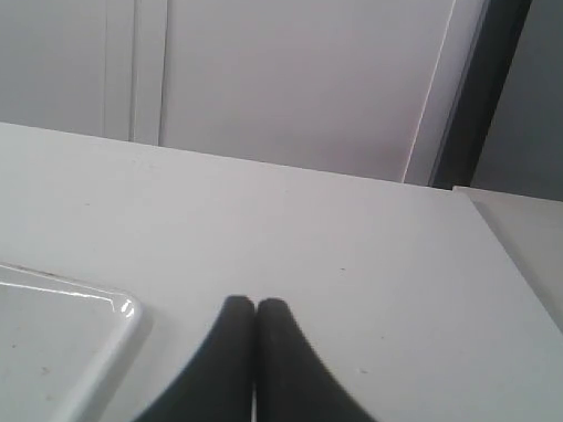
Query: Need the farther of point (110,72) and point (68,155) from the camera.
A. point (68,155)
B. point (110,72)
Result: B
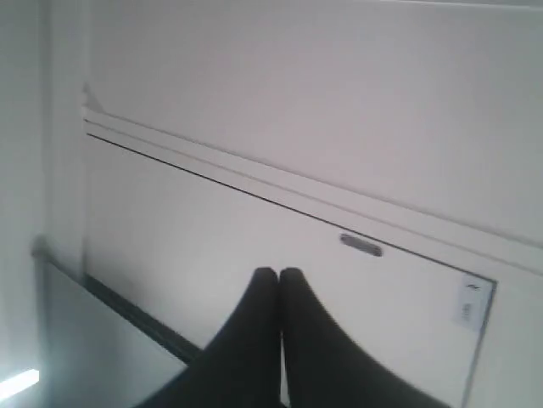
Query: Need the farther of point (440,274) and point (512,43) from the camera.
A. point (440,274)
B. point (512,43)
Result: A
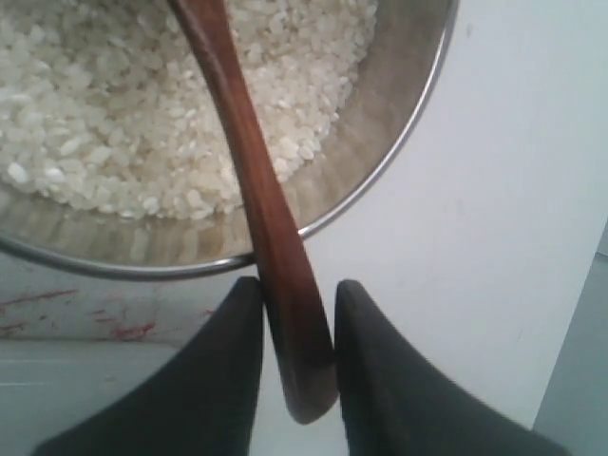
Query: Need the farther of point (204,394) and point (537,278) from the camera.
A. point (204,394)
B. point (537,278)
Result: B
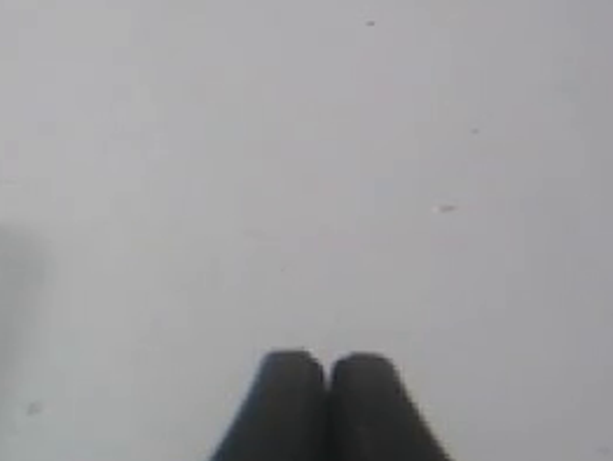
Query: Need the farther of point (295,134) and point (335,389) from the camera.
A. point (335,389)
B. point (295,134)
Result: B
